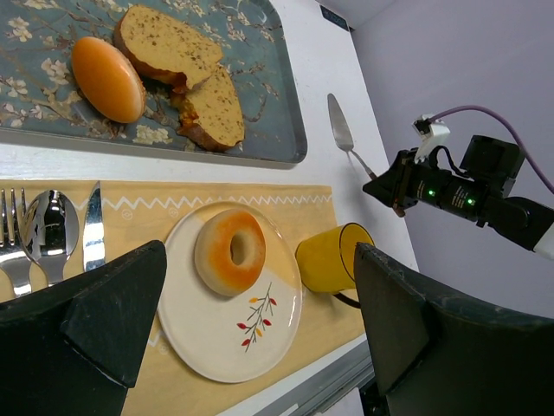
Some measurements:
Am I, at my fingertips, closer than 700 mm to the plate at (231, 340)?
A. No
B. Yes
B.
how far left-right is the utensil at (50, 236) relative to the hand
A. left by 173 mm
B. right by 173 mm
A.
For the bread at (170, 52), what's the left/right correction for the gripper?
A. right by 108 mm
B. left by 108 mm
B.
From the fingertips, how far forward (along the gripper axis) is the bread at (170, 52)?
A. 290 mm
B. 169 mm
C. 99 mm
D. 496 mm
A.
